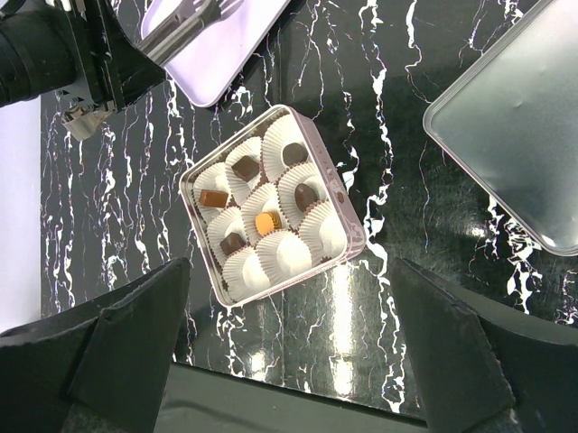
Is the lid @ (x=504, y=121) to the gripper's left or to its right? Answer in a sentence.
I'm going with right.
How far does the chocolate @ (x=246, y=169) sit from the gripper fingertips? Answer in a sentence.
I estimate 31.2 cm.
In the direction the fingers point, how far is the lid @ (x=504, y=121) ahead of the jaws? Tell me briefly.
20.0 cm.
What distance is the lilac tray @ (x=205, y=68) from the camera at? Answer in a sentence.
It's about 50.8 cm away.
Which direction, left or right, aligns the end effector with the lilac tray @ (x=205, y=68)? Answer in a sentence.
That's left.
